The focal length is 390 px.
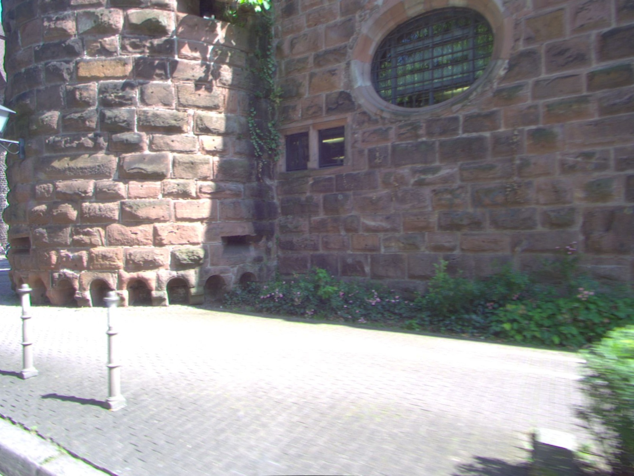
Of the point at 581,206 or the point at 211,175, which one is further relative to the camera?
the point at 211,175

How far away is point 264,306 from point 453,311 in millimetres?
3314

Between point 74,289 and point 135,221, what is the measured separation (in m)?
2.05

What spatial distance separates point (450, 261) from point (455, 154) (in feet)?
5.85

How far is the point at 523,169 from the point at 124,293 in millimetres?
7292

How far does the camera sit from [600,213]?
19.1ft

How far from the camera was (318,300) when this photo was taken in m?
6.95

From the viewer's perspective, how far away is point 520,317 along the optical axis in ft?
16.9

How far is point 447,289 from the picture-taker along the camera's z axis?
6002mm

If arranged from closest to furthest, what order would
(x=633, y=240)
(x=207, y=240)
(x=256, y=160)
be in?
(x=633, y=240) < (x=207, y=240) < (x=256, y=160)

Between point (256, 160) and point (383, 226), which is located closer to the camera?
point (383, 226)

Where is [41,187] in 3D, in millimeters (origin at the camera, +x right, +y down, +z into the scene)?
(-5376, -939, 7483)

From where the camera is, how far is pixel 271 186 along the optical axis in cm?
858

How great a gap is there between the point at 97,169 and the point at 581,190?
8.20 meters

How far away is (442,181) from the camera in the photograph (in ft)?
22.7

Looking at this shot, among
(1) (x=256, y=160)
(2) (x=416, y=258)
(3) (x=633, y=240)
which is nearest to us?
(3) (x=633, y=240)

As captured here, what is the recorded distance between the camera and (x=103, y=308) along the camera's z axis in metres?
7.21

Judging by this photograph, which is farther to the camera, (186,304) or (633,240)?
(186,304)

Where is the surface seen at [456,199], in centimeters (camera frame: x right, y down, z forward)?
(239, -63, 675)

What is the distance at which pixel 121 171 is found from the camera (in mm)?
7261

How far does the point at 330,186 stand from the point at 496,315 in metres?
3.92

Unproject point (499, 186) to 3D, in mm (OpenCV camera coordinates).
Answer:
(2985, -814, 6450)

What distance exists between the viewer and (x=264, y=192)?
8.37 meters
